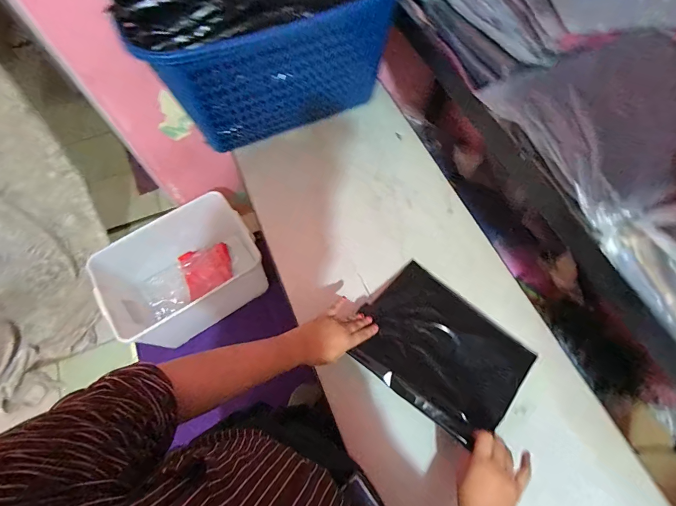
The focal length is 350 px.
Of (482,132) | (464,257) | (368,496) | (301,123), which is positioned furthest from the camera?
(482,132)

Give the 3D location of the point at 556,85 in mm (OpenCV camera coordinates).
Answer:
(347, -266, 560)

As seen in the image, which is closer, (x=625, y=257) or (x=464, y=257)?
(x=625, y=257)

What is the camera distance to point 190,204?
4.260 ft

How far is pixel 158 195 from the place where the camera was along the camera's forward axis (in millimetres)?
1617

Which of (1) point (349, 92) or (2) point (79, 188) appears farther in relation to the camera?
(2) point (79, 188)

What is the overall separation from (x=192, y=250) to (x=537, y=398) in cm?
128.4

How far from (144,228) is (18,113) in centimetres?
45.7

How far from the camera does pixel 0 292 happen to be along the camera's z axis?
4.090 feet

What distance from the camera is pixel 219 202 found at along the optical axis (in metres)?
1.37

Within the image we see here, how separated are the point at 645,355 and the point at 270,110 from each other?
116.1cm

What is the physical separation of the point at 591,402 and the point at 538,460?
13.6 cm

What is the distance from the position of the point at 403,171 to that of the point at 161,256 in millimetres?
970

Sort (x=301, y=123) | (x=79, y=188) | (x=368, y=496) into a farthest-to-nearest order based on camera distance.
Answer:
(x=79, y=188) > (x=301, y=123) > (x=368, y=496)

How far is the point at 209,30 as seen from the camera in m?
0.67

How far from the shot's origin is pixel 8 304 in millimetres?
1275

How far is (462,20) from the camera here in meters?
0.66

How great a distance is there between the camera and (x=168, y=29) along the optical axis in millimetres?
639

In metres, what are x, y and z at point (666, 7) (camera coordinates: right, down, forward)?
(0.539, -0.403, 0.581)

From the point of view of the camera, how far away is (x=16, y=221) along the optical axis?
1.15m

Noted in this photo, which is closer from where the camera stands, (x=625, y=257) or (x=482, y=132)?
(x=625, y=257)

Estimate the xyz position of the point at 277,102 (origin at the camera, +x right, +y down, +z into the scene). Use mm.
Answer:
(-134, -334, 783)

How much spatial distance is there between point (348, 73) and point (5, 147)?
1.07 metres
